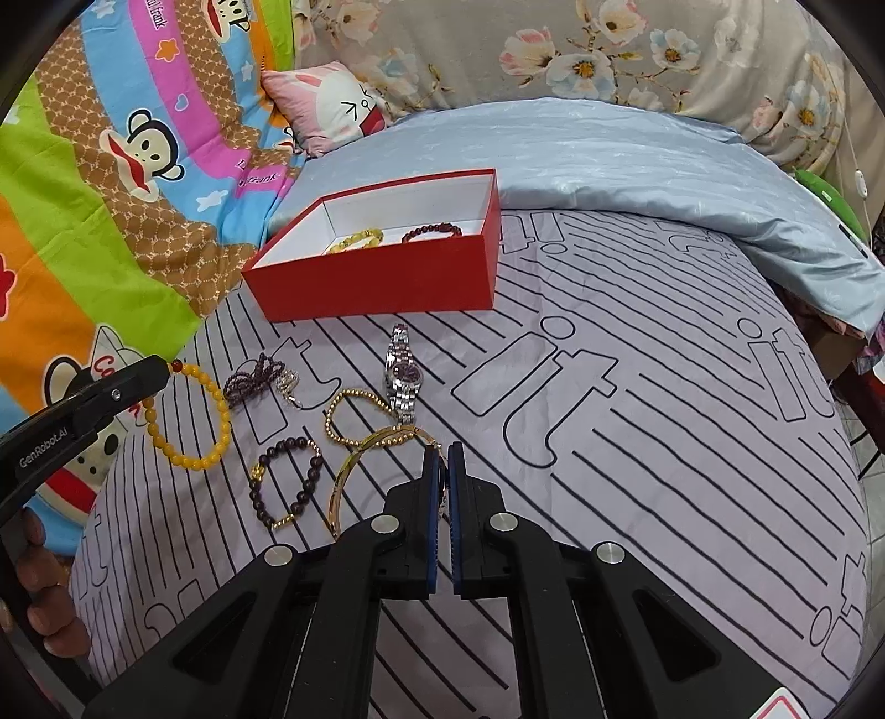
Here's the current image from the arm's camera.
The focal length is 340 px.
- From this photo, how wide is the silver watch at x=404, y=378?
- 1.0 in
- The silver watch at x=404, y=378 or the pale blue sheet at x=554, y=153: which one is nearer the camera?
- The silver watch is in front.
- Out of the pink pillow and the red box, which one is the farther away?
- The pink pillow.
